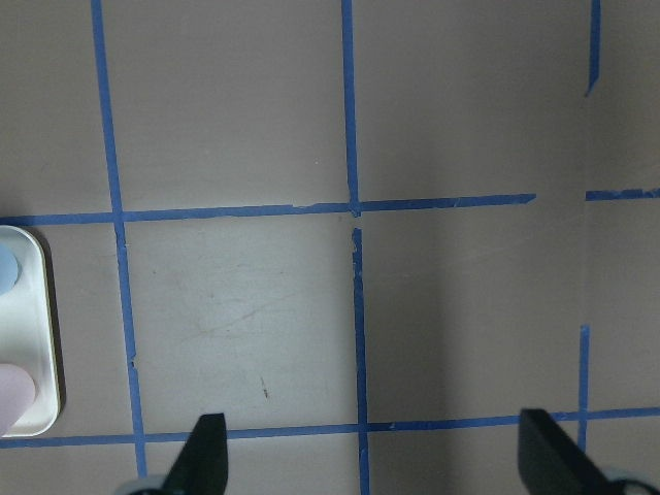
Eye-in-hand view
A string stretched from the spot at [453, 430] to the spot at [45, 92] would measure fifty-four centimetres.
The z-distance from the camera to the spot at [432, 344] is fifty-one centimetres.
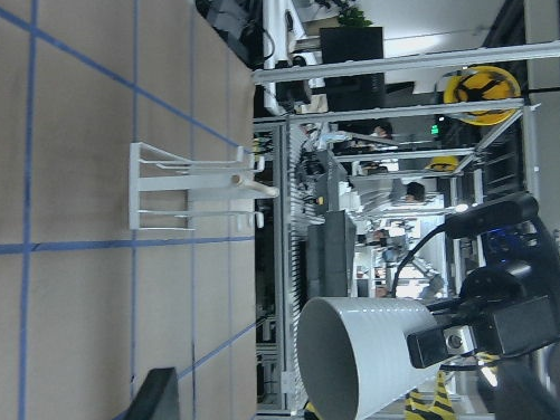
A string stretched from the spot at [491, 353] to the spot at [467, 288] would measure eight centimetres.
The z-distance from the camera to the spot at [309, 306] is thirty-seven centimetres.
